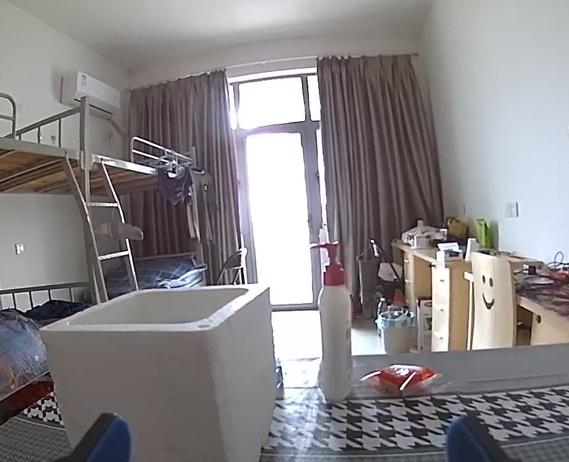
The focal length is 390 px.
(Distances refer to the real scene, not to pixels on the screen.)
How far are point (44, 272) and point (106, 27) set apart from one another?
2427mm

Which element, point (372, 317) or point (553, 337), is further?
point (372, 317)

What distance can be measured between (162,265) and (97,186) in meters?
1.213

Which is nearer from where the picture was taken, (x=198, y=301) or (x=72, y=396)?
(x=72, y=396)

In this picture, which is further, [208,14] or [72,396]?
[208,14]

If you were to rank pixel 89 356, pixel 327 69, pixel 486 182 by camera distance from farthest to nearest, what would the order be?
pixel 327 69 → pixel 486 182 → pixel 89 356

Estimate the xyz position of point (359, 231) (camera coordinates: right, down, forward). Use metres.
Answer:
(0.744, -0.010, 3.809)

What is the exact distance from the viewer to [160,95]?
408.9 cm

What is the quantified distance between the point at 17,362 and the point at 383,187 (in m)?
3.460

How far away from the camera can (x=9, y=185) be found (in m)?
2.128

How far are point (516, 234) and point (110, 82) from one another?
163.94 inches

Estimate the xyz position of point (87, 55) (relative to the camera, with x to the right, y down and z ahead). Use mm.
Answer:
(-2027, -1961, 3374)

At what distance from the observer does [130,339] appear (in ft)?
0.820

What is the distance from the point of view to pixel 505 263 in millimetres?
1005

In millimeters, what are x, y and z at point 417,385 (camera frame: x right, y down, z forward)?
(169, 187, 431)

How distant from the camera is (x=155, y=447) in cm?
25.2

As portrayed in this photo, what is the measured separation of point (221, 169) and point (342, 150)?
124.8cm

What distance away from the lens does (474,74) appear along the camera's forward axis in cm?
242.4

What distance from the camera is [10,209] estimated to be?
2.362 metres

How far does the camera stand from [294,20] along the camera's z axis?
3568mm

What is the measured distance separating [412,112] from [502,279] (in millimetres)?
3128

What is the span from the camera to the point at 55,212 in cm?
292.3

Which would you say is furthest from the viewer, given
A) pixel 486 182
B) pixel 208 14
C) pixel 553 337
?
pixel 208 14
